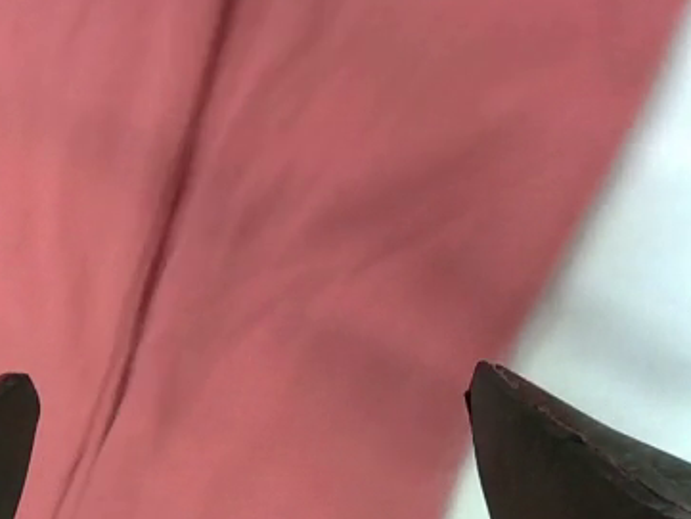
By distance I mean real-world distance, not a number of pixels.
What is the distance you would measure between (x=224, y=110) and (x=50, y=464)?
0.518ft

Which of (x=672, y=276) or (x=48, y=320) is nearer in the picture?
(x=672, y=276)

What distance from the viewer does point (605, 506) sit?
9.1 cm

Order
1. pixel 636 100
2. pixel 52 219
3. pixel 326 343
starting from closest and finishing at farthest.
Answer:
pixel 636 100
pixel 326 343
pixel 52 219

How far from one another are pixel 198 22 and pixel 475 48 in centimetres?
7.9

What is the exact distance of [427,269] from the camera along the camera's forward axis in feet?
0.663

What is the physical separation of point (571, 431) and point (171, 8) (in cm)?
16.7

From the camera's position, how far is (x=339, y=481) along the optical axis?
8.91 inches

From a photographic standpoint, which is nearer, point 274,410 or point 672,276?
point 672,276

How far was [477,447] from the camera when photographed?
0.148m

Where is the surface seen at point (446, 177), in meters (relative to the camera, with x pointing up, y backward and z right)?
(0.021, -0.197, 0.025)

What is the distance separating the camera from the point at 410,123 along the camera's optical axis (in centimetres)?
19.9

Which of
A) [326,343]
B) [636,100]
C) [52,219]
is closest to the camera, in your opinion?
[636,100]

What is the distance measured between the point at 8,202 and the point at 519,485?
0.207 meters

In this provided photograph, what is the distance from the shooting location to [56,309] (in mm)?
258

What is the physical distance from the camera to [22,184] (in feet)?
0.829

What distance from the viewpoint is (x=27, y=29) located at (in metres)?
0.239

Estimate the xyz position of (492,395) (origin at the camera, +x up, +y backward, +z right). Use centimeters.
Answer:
(-2.5, -13.9, 2.6)

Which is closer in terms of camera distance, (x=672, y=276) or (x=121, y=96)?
(x=672, y=276)

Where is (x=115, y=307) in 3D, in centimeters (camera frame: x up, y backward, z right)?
(-1.6, -24.5, -7.6)

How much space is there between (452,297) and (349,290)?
29mm

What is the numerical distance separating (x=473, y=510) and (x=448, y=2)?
13.9cm

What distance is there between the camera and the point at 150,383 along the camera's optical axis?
0.250 m
